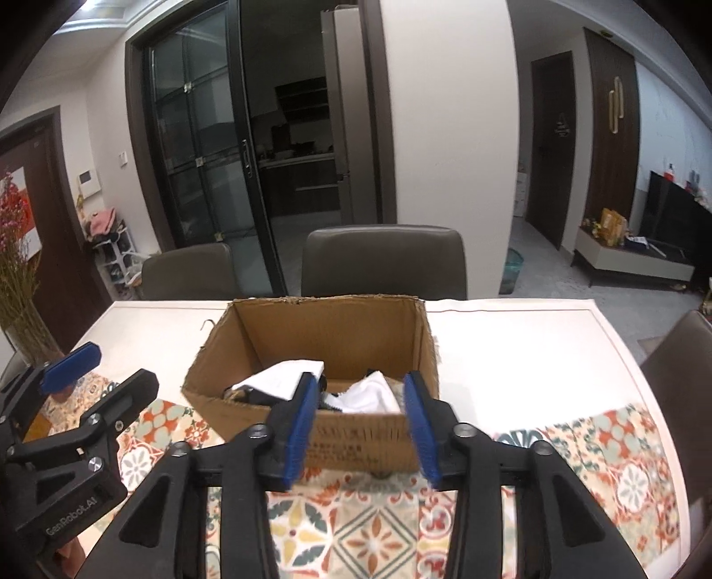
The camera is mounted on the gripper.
(1) For the surface at (231, 334) and the surface at (193, 332), which is farther from the camera?
Solution: The surface at (193, 332)
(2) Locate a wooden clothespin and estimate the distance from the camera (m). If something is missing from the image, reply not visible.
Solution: not visible
(3) Ranking the surface at (536, 268) and the cardboard box seen at (356, 441) by distance from the camera, which comes out farther? If something is missing from the image, reply not visible.
Solution: The surface at (536, 268)
